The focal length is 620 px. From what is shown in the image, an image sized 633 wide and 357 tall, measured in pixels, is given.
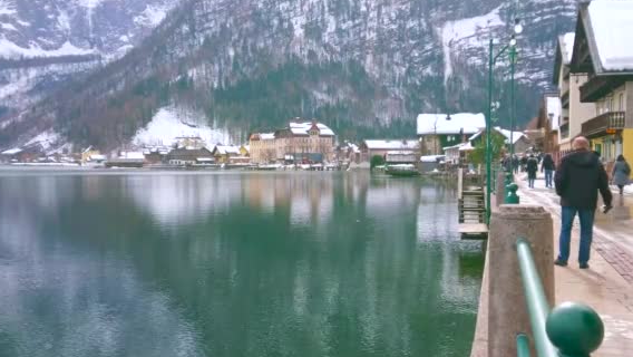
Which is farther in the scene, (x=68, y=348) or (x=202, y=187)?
(x=202, y=187)

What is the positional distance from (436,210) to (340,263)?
21934 mm

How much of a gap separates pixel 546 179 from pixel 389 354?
28014 millimetres

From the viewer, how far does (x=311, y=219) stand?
39.7 meters

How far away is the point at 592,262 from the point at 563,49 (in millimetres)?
53473

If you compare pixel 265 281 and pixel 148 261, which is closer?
pixel 265 281

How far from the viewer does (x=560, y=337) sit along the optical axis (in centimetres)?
203

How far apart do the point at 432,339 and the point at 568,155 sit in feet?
19.3

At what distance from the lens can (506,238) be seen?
15.0 feet

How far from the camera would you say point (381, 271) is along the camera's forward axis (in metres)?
22.9

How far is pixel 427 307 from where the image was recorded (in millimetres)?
17748

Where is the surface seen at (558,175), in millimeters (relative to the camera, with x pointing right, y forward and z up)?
(4420, 11282, 50)

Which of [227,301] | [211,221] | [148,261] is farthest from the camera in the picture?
[211,221]

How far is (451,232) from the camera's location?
1280 inches

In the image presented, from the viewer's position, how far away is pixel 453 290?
19632 millimetres

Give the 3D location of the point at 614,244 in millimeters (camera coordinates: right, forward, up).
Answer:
(6896, 14292, -1534)

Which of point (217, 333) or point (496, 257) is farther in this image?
point (217, 333)

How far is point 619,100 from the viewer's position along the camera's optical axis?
40.3 m

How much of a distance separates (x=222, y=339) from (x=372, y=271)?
8952 mm

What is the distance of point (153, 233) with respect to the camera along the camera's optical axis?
111 feet

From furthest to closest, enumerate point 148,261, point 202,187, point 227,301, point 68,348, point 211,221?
1. point 202,187
2. point 211,221
3. point 148,261
4. point 227,301
5. point 68,348

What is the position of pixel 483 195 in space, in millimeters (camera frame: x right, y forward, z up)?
(9323, 34647, -968)

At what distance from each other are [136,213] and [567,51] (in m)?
42.0
